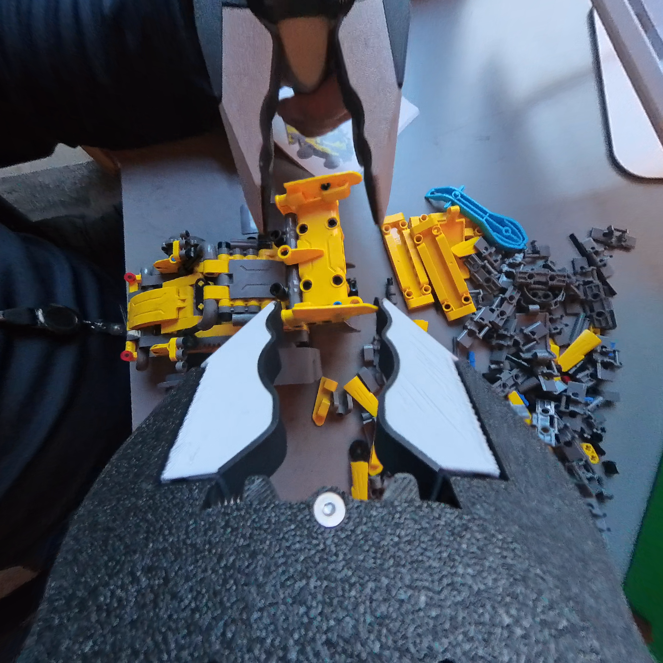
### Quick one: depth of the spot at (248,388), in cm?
The camera is 8.3 cm from the spot at (248,388).

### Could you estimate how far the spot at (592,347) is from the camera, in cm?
I'd estimate 22.7 cm.

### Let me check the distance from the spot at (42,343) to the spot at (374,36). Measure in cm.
roughly 32.4 cm

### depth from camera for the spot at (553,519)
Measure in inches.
Maybe 2.1 in.

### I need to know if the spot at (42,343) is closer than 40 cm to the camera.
Yep

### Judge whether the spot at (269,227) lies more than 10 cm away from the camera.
Yep

